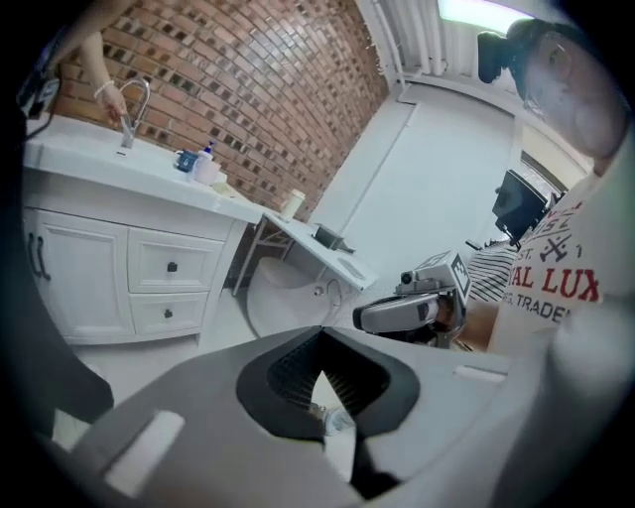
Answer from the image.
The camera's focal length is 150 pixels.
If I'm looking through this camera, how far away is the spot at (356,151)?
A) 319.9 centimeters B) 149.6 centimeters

B) 149.6 centimeters

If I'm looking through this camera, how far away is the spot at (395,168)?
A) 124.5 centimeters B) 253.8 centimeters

A) 124.5 centimeters

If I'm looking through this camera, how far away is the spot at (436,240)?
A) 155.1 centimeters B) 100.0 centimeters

B) 100.0 centimeters

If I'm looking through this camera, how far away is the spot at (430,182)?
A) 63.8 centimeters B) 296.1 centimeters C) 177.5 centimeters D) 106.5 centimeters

D) 106.5 centimeters

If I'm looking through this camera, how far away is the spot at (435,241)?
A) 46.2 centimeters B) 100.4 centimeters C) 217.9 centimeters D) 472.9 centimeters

B) 100.4 centimeters

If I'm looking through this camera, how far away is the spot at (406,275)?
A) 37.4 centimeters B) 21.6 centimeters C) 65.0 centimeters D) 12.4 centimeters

B) 21.6 centimeters

